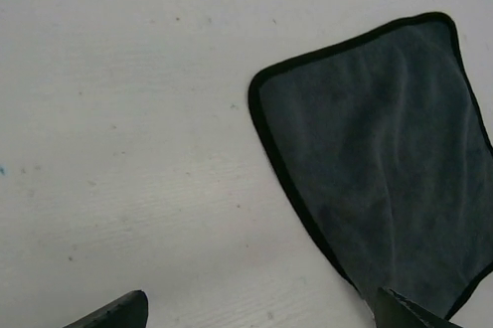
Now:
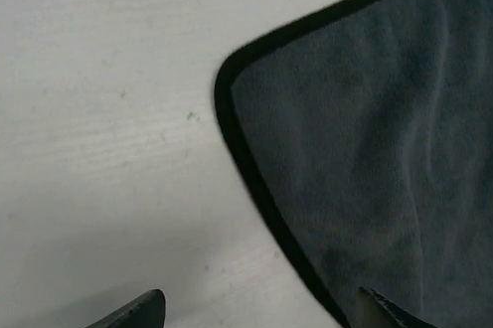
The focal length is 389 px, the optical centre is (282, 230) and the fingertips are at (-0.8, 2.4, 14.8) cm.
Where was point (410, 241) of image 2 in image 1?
[383, 205]
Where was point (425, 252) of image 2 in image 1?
[396, 222]
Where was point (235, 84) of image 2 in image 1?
[261, 88]
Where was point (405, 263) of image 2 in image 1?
[379, 221]
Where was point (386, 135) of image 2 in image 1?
[362, 132]
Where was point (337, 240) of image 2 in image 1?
[329, 198]
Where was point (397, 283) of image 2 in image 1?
[374, 235]
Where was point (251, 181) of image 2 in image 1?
[270, 150]
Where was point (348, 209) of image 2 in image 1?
[336, 177]
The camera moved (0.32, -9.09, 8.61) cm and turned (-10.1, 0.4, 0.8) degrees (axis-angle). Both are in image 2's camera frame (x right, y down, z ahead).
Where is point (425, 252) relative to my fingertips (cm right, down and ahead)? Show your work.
Match in image 1: (396, 222)
Lens distortion: small
Corrected for the turn = (396, 222) rotated by (10.1, -0.4, -0.8) degrees = (395, 151)
Shift in y = 151 - 252 = -101 px
Pixels from centre = 151 - 230 = -79 px
Depth = (focal length · move down - pixels from centre · move ahead) / shift = (389 · (-9.09) - (-79) · 8.61) / (-101) = (-3536.01 - (-680.19)) / (-101) = -2855.82 / (-101) = 28.3 cm
Right of the camera = (x - centre x) · depth / focal length = (425 - 282) · 28.3 / 389 = 10.4 cm
Down from the camera = (y - centre y) · depth / focal length = (252 - 230) · 28.3 / 389 = 1.6 cm
From the fingertips = (right, down, depth) - fingertips = (10.4, 1.6, 28.3) - (-0.8, 2.4, 14.8) = (11.2, -0.8, 13.5) cm
If I closed now, would that point be between the fingertips? no
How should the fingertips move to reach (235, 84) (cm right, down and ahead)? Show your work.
Match in image 1: (261, 88)
Lens distortion: small
Corrected for the turn = (261, 88) rotated by (10.1, -0.4, -0.8) degrees = (254, 4)
Shift in y = 4 - 84 = -80 px
Pixels from centre = 4 - 230 = -226 px
Depth = (focal length · move down - pixels from centre · move ahead) / shift = (389 · (-9.09) - (-226) · 8.61) / (-80) = (-3536.01 - (-1945.86)) / (-80) = -1590.15 / (-80) = 19.9 cm
Right of the camera = (x - centre x) · depth / focal length = (235 - 282) · 19.9 / 389 = -2.4 cm
Down from the camera = (y - centre y) · depth / focal length = (84 - 230) · 19.9 / 389 = -7.5 cm
From the fingertips = (right, down, depth) - fingertips = (-2.4, -7.5, 19.9) - (-0.8, 2.4, 14.8) = (-1.6, -9.9, 5.1) cm
If I closed now, would that point be between the fingertips? no
